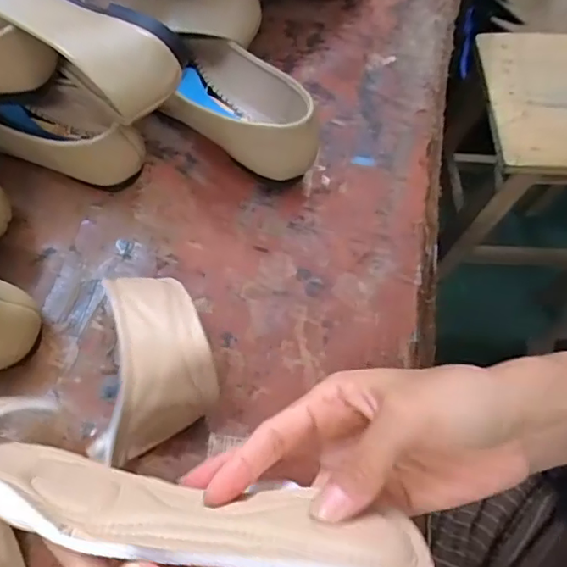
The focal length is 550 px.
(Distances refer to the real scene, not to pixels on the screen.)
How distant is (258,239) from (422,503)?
0.235 metres

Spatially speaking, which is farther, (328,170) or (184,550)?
(328,170)

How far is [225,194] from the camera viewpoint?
18.11 inches

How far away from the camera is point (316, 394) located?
0.284 metres

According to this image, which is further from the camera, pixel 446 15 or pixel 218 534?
pixel 446 15

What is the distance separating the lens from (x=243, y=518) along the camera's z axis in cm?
24.8

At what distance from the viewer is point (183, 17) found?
0.472 m

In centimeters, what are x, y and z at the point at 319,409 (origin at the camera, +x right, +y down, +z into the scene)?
(1.6, 6.1, 28.0)

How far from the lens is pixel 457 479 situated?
0.276m

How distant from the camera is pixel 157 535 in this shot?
0.233 metres

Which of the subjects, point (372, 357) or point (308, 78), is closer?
point (372, 357)

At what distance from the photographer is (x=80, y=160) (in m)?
0.415

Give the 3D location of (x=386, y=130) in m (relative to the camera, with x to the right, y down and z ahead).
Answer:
(0.092, -0.139, 0.498)

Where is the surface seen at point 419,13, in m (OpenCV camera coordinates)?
(0.138, -0.278, 0.559)

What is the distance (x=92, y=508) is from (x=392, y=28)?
0.505 m

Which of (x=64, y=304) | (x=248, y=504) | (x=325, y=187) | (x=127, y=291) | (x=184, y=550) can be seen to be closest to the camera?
(x=184, y=550)

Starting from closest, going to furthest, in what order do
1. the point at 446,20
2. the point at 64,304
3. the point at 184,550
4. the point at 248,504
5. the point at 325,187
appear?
the point at 184,550
the point at 248,504
the point at 64,304
the point at 325,187
the point at 446,20

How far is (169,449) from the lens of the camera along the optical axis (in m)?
0.377

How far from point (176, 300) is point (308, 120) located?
6.61 inches

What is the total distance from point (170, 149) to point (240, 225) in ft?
0.317

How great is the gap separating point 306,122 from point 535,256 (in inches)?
29.41

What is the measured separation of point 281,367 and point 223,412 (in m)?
0.054

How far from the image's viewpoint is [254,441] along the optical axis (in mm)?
271
